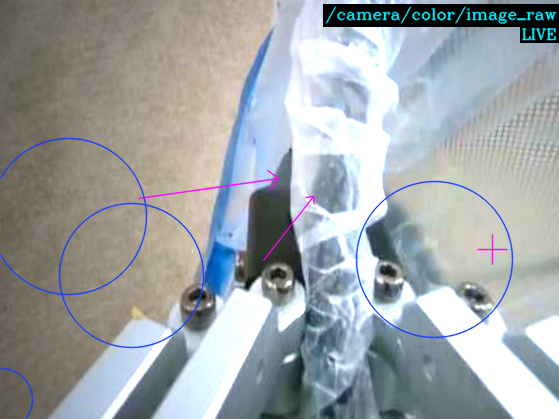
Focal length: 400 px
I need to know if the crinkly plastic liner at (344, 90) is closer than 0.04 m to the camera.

no

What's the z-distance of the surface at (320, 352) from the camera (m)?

about 0.107 m

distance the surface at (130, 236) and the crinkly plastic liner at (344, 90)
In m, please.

about 0.353 m

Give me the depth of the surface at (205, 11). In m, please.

about 0.487 m

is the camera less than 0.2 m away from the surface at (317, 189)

yes

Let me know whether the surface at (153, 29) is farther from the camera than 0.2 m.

yes

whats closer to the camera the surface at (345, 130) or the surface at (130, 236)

the surface at (345, 130)

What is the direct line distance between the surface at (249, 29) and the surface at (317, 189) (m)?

about 0.430 m

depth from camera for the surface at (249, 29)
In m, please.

about 0.501 m

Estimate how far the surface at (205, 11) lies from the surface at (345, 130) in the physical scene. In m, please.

about 0.432 m

